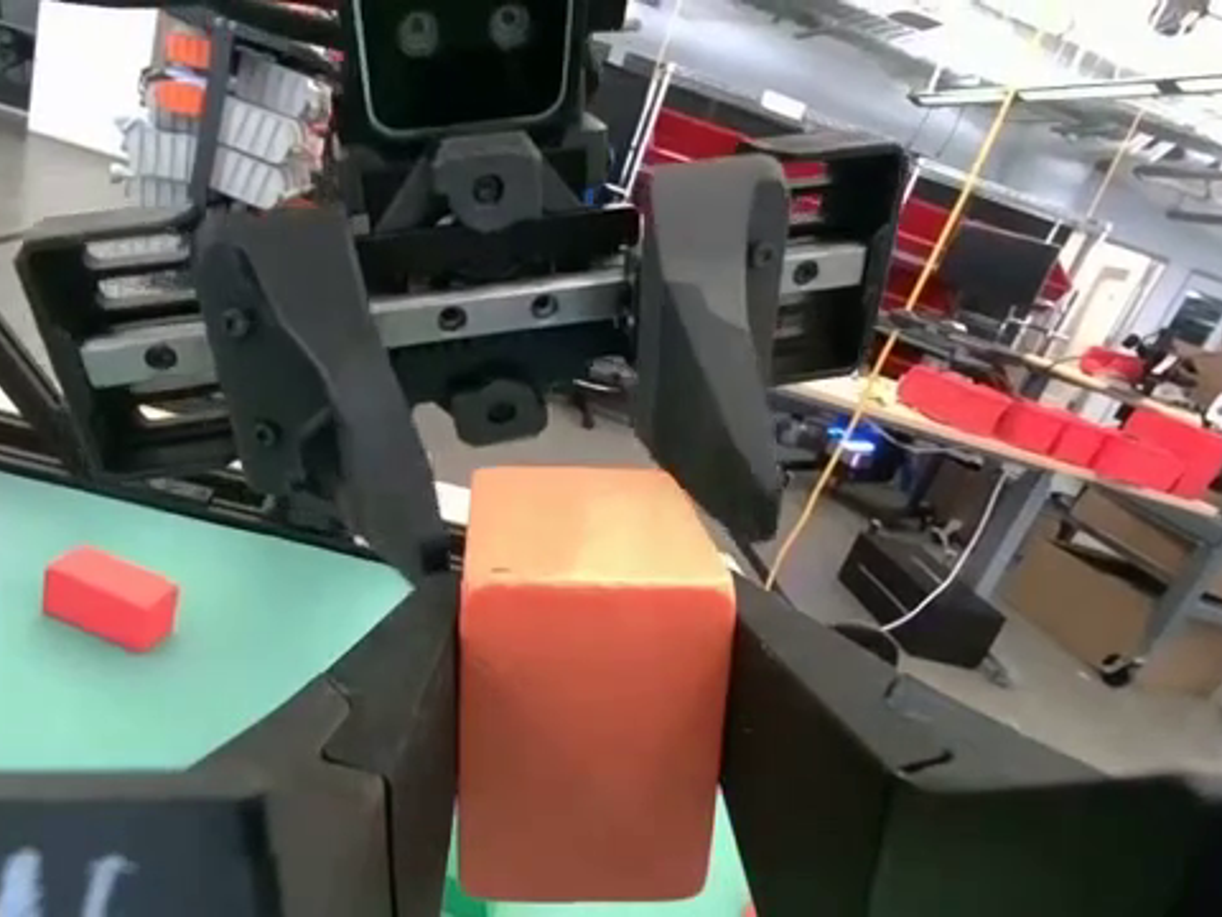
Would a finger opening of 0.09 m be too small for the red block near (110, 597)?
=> no
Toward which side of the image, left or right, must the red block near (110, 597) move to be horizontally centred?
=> right
